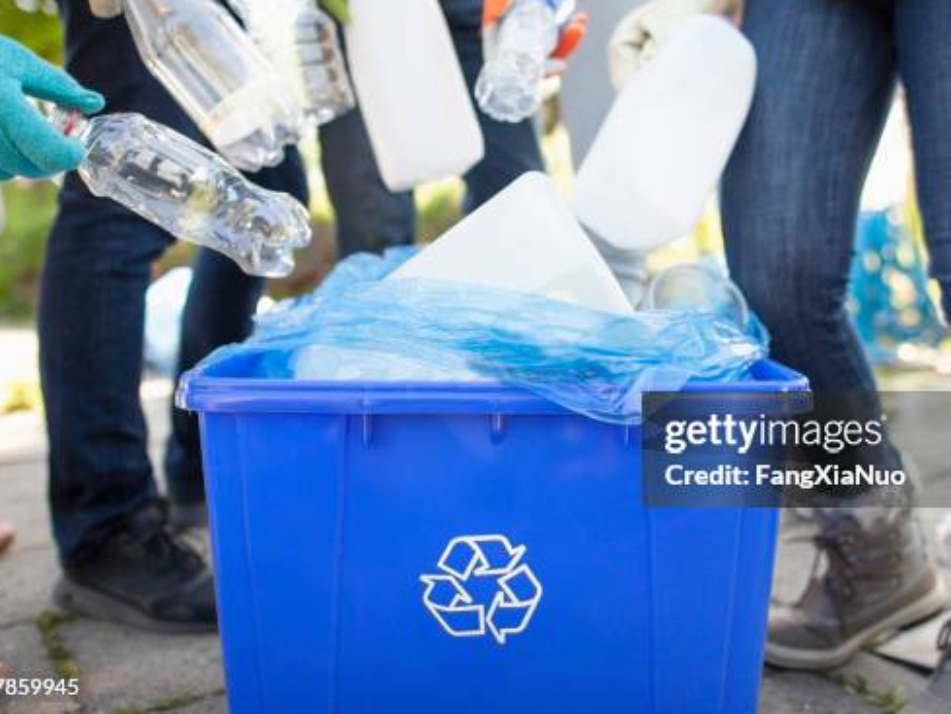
The scene depth at the white work glove at [673, 10] is 1.37 metres.
